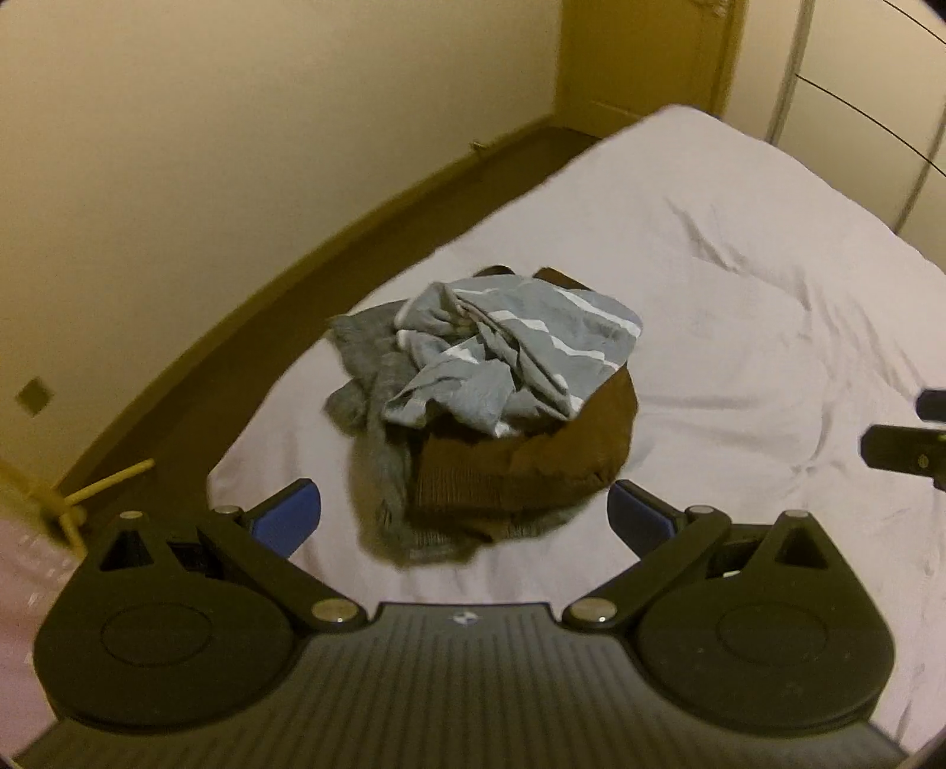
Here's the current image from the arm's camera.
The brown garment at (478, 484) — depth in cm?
About 28.1 cm.

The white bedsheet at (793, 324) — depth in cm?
About 49.7 cm.

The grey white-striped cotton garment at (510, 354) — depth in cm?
About 32.4 cm.

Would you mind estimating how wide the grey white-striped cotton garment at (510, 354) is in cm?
About 18.8 cm.

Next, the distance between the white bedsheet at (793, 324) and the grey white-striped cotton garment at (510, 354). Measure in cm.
About 46.6 cm.

